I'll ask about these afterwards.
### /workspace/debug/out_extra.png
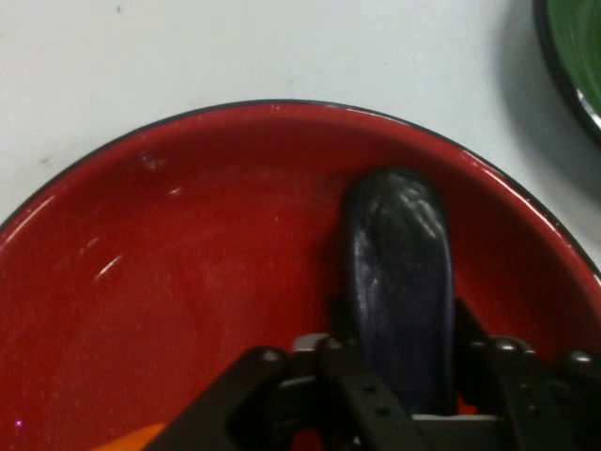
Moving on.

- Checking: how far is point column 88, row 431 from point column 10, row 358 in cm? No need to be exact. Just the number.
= 4
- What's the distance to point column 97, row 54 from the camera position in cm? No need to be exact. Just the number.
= 26
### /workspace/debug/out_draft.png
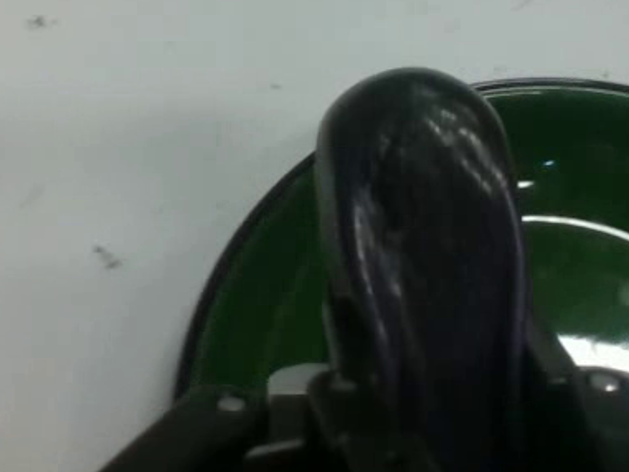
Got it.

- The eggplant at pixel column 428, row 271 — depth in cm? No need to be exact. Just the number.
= 16
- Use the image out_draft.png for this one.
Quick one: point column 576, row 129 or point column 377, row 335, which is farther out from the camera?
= point column 576, row 129
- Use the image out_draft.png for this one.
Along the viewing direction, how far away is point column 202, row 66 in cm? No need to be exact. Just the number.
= 34
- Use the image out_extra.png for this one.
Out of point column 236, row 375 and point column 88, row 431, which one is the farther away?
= point column 88, row 431
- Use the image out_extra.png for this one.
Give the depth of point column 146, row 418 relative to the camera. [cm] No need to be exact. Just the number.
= 20
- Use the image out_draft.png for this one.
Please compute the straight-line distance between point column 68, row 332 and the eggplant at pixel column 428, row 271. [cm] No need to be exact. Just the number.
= 17
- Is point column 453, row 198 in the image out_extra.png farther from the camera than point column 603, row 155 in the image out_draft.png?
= No.
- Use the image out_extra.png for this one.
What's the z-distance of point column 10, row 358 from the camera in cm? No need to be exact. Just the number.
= 20
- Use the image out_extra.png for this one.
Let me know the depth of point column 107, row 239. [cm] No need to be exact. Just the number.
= 21
